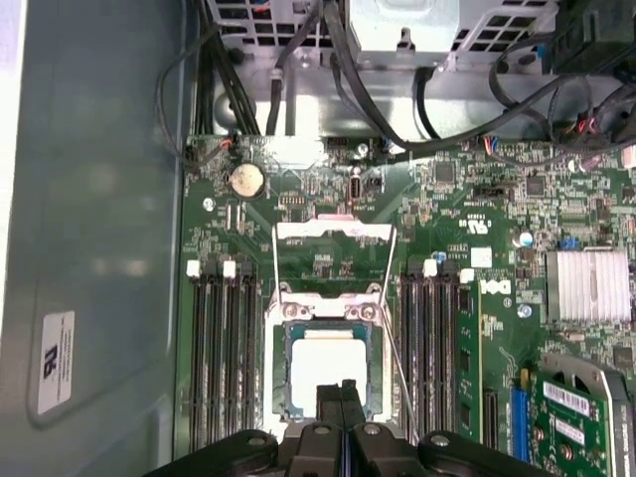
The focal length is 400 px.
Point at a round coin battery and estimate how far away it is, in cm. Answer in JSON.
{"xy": [246, 179], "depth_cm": 23.8}
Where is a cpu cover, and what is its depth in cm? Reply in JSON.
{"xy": [333, 229], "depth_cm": 24.2}
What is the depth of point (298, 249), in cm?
24.1
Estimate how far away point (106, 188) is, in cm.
15.6
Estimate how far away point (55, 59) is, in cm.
12.2
